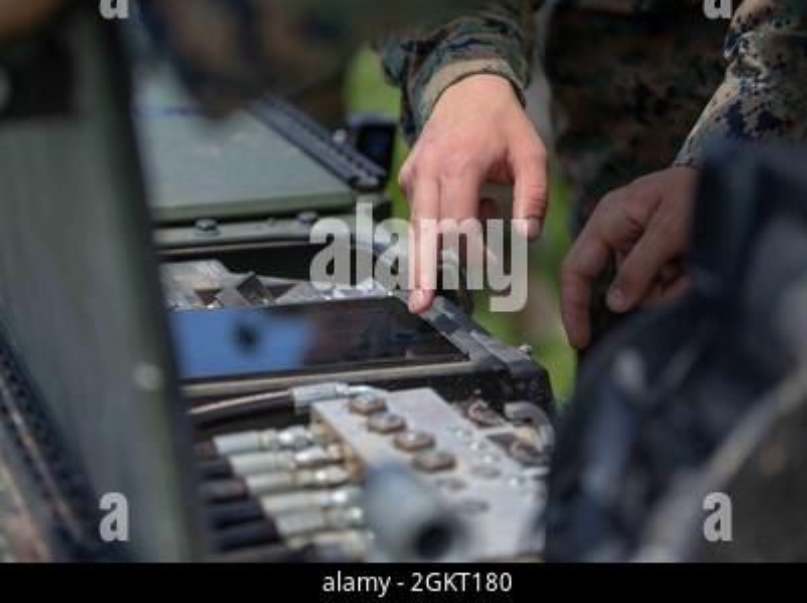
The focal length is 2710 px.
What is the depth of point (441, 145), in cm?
244.4
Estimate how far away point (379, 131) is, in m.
2.991
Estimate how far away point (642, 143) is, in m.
3.080
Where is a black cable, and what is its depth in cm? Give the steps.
Pixel: (240, 409)
Opposite edges: (190, 417), (292, 398)
Size in the image = √((292 - 190)² + (417 - 398)²) = 104 px
True size ≈ 8.0 cm
Distance = focal length · true size / size in the image = 2710 · 8.0 / 104 = 208.5 cm
